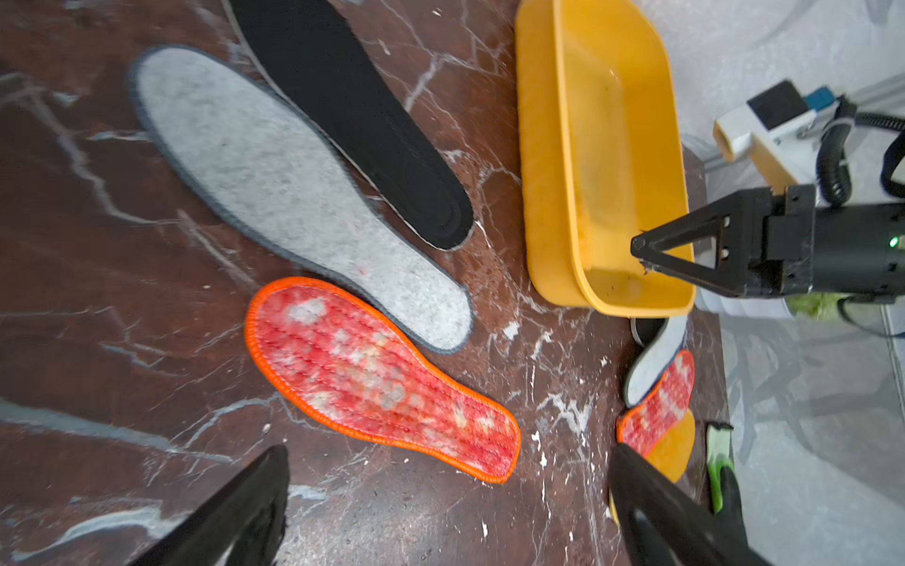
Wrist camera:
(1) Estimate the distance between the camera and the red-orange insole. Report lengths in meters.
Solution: 0.223
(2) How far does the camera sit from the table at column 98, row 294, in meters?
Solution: 0.155
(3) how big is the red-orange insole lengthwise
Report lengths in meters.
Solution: 0.229
